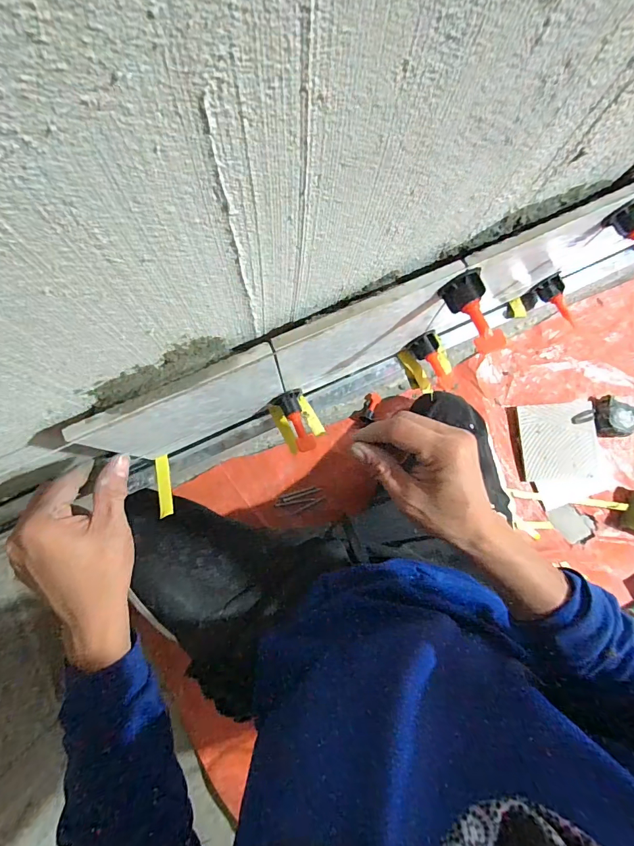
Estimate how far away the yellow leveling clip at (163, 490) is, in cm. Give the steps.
Opposite edges: (160, 456), (167, 516)
Physical size: about 6.1 cm
Apparent size = sqrt((167 - 160)^2 + (516 - 456)^2) = 60 px
Focal length: about 410 px
Depth = focal length * physical size / apparent size = 410 * 6.1 / 60 = 41.7 cm
